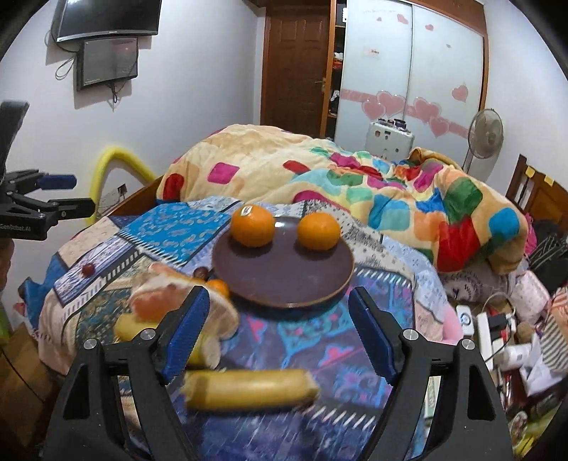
Comparing how far the surface at 353,411 and the surface at 149,135 are from the camera, the nearer is the surface at 353,411.
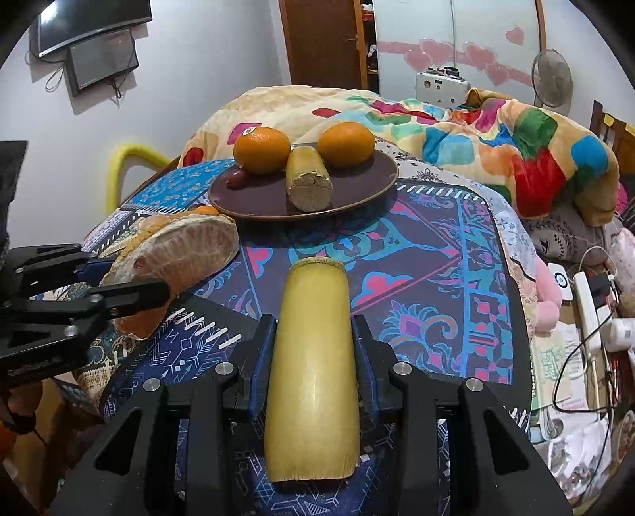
Comparing how far the surface at 391,170 and the surface at 216,125 are from the camera, the nearer is the surface at 391,170.
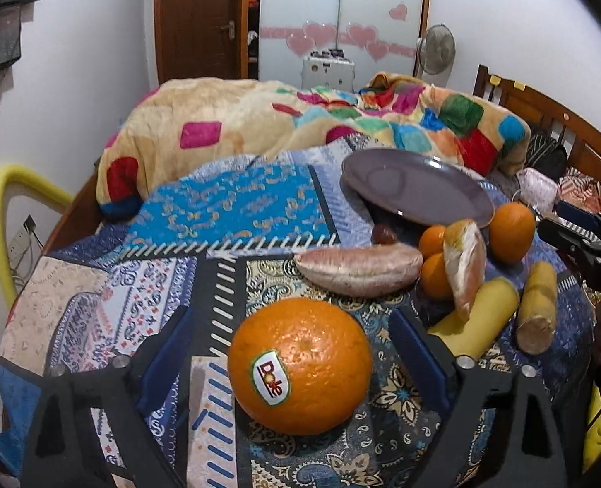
Comparing how far the surface at 105,319 and the surface at 365,67 are from the camera, the nearer is the surface at 105,319.
